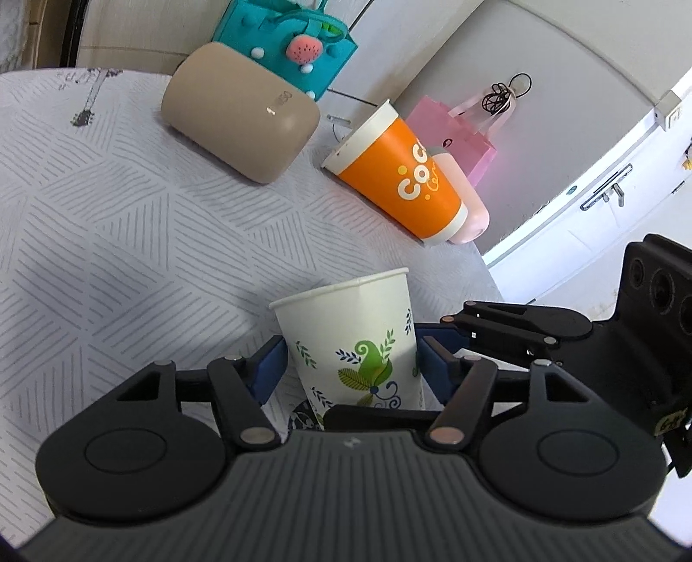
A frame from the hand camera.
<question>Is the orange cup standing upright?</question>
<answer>No, it is lying tipped over on its side.</answer>
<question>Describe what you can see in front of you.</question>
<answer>My black gripper is around a white paper cup printed with green leaves, over a surface covered in a grey-and-white line pattern. Beyond it lie an orange cup on its side, a rounded beige object and a pale pink object. Farther back are a teal bag-like item with a pink decoration, a pink bag and some white panels.</answer>
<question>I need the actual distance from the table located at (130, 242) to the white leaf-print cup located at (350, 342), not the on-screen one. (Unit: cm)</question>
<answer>13.4 centimetres</answer>
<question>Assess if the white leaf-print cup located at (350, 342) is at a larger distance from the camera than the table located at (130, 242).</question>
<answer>no</answer>
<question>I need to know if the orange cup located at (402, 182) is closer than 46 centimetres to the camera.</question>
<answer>yes</answer>
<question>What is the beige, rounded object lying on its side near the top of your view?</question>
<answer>It looks like a smooth beige cup or tumbler-like container with rounded edges.</answer>
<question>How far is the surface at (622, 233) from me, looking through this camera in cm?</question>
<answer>111.0 centimetres</answer>
